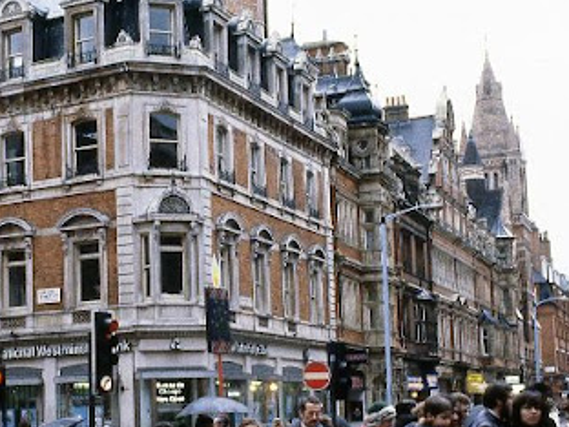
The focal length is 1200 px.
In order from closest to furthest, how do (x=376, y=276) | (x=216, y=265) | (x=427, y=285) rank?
1. (x=216, y=265)
2. (x=376, y=276)
3. (x=427, y=285)

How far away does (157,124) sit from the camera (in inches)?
1411

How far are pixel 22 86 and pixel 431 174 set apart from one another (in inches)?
1272

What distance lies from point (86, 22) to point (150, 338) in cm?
984

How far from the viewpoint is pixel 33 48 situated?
36.8 meters

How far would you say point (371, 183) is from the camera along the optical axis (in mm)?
51584

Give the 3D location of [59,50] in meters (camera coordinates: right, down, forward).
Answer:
(-6.97, -5.06, 36.84)

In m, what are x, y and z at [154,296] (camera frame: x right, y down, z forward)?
(-3.78, 2.41, 34.52)

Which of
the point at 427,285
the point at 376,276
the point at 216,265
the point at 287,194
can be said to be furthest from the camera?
the point at 427,285

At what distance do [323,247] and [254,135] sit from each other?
6.95 metres

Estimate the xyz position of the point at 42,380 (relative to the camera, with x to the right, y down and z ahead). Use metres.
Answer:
(-7.18, 4.97, 35.13)

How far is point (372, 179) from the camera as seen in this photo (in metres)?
51.4

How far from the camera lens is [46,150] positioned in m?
36.4

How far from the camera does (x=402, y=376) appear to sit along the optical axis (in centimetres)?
5458

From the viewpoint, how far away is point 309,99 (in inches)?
1815

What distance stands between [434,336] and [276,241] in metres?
21.8

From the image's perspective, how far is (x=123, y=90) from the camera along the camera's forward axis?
35.3 m

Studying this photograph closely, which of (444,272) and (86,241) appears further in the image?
(444,272)

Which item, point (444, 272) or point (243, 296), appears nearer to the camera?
point (243, 296)

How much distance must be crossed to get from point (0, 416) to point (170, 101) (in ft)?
35.4

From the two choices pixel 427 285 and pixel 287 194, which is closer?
pixel 287 194

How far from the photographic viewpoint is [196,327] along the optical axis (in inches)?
1362

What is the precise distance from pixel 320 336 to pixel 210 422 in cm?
3064
